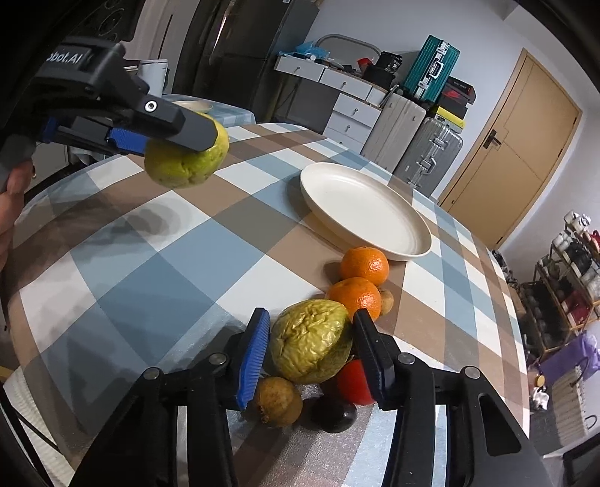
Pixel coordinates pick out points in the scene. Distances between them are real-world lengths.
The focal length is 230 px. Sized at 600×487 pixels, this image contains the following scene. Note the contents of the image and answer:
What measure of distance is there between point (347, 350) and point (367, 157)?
1823 millimetres

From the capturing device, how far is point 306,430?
10.9 centimetres

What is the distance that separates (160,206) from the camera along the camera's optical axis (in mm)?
186

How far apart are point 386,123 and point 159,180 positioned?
1785mm

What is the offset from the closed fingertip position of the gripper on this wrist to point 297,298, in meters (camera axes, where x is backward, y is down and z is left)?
(-0.047, -0.006, 0.011)

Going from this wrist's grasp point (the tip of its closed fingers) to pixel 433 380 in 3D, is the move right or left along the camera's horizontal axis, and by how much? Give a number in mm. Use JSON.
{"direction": "right", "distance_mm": 40}

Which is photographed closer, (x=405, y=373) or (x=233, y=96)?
(x=405, y=373)

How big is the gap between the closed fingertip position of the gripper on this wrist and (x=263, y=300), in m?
0.050

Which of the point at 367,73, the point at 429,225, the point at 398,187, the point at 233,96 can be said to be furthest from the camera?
the point at 233,96

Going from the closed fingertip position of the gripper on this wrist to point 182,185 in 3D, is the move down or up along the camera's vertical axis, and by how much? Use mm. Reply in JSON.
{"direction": "up", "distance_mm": 77}

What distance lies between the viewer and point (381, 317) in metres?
0.193

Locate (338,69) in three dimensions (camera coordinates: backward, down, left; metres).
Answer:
(-1.435, -1.592, -0.232)

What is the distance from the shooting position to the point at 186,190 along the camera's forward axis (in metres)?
0.216

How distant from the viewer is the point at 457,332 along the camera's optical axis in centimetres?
21.6

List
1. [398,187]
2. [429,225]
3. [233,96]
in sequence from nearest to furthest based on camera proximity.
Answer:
[429,225]
[398,187]
[233,96]

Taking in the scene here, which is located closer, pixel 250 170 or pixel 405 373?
pixel 405 373

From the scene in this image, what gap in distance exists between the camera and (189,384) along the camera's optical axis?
0.059 metres

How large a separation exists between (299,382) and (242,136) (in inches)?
16.41

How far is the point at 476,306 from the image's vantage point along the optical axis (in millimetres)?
269

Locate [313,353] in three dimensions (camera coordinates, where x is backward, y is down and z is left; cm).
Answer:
(-10.5, 4.6, -0.1)

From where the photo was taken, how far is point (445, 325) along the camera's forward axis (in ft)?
0.711

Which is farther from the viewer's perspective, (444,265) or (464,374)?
(444,265)

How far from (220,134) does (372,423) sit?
0.201 meters

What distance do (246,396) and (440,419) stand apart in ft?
0.558

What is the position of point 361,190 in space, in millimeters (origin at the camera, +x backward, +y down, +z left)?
(-354, -111, -82)

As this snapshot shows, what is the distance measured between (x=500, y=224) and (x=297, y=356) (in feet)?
9.085

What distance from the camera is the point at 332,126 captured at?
63.96 inches
